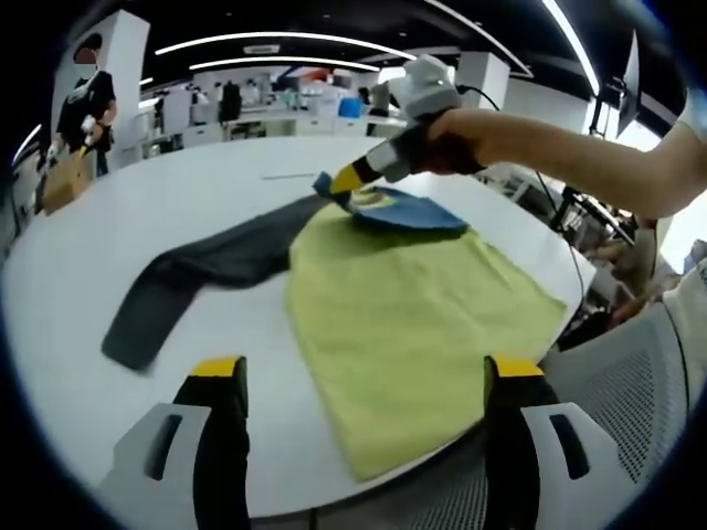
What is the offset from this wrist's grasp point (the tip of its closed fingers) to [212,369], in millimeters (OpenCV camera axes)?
(-61, -4, -48)

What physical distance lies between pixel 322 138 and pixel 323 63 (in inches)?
217.42

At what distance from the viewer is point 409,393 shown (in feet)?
0.558

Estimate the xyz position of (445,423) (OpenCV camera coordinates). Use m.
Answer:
(0.067, 0.133, 0.149)

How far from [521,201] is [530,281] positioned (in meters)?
2.237

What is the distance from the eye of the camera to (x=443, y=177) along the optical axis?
70.9cm

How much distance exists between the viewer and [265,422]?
0.438 feet

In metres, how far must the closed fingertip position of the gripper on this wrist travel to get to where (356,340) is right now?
0.085

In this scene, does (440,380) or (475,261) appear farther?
(475,261)

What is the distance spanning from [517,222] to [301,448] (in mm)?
652

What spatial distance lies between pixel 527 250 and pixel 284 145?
883 millimetres

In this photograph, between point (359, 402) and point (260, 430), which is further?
point (359, 402)

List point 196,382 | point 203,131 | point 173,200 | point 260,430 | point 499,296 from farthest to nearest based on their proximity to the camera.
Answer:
1. point 203,131
2. point 173,200
3. point 499,296
4. point 260,430
5. point 196,382

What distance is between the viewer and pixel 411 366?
192 millimetres

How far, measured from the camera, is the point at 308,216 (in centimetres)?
36.7

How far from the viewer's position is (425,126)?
0.650 feet

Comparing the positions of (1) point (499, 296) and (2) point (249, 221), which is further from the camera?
(2) point (249, 221)

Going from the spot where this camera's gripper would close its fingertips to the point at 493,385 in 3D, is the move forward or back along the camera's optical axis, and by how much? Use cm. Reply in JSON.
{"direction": "back", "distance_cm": 5.0}

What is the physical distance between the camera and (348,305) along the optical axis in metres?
0.237

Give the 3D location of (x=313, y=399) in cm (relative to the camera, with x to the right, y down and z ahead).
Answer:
(-3.9, 10.8, 15.8)

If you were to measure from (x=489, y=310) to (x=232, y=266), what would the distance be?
31.6 centimetres

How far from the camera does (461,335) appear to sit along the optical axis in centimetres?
22.6

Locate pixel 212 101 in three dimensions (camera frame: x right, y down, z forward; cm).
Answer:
(-144.6, -152.7, 150.1)

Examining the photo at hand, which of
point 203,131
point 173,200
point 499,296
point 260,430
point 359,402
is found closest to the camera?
point 260,430

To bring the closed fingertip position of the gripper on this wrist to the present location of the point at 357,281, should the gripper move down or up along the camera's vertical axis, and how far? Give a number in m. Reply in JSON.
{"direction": "up", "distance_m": 0.027}

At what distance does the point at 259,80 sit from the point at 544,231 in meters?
6.313

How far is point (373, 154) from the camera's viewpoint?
0.216 meters
